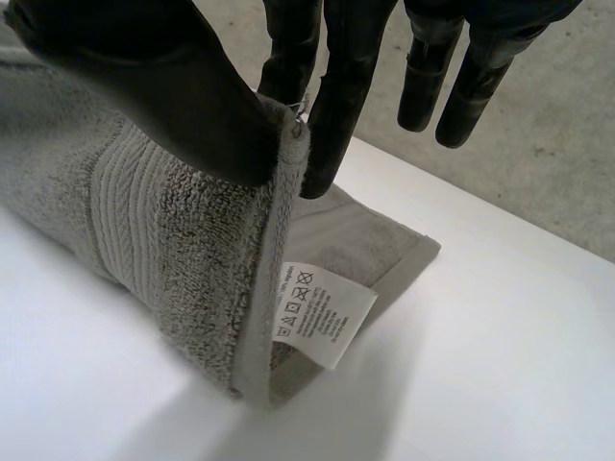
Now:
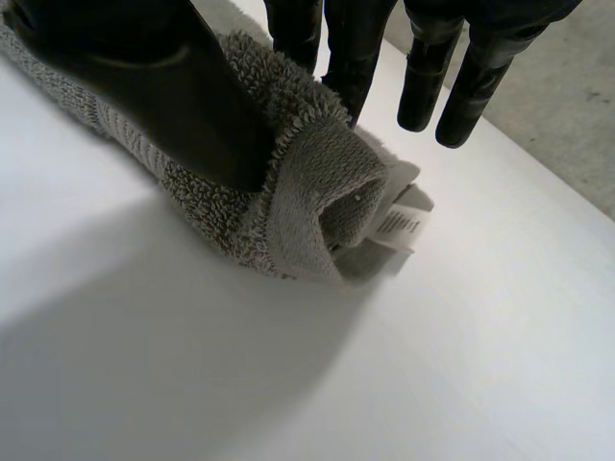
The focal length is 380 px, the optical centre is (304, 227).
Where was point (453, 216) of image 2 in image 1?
[439, 292]
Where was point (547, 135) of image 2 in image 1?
[511, 190]
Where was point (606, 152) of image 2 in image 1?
[566, 195]
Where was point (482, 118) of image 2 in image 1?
[451, 185]
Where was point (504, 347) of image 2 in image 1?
[511, 410]
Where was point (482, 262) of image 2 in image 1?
[475, 330]
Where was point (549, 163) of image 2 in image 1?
[520, 213]
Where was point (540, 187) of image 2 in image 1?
[516, 240]
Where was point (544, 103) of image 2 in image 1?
[500, 163]
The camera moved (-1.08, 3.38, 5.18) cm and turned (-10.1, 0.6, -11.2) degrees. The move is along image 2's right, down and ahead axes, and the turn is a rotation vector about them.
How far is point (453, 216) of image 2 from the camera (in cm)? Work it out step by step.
Match in image 1: (439, 292)
Lens distortion: small
Corrected for the turn = (439, 292) rotated by (10.1, -0.6, 11.2) degrees = (424, 249)
Parallax in y = 249 − 216 = 33 px
Pixels from centre = 249 − 227 = 22 px
Depth = (focal length × move down − pixels from centre × move ahead) ÷ parallax = (380 × 3.38 − 22 × 5.18) ÷ 33 = (1284.4 − 113.96) ÷ 33 = 1170.44 ÷ 33 = 35.5 cm
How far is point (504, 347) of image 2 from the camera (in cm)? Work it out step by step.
Match in image 1: (511, 410)
Lens distortion: small
Corrected for the turn = (511, 410) rotated by (10.1, -0.6, 11.2) degrees = (461, 365)
Parallax in x = 461 − 504 = -43 px
Pixels from centre = 461 − 304 = 157 px
Depth = (focal length × move right − pixels from centre × move ahead) ÷ parallax = (380 × (-1.08) − 157 × 5.18) ÷ (-43) = (-410.4 − 813.26) ÷ (-43) = -1223.66 ÷ (-43) = 28.5 cm
